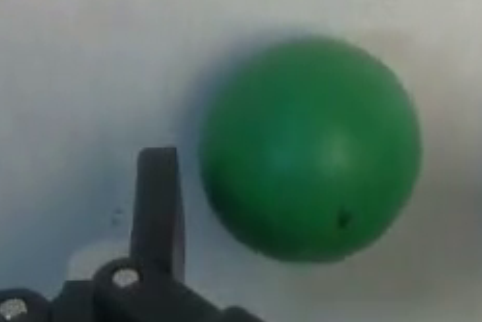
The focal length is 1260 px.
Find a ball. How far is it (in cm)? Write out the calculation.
Position in the image: (310, 146)
Edges: (311, 36), (311, 262)
Apparent size = 262 - 36 = 226 px
Physical size ≈ 4.4 cm
Distance from the camera = focal length · physical size / apparent size = 1260 · 4.4 / 226 = 24.5 cm
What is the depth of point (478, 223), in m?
0.290
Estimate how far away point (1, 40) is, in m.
0.258
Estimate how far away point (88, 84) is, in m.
0.265
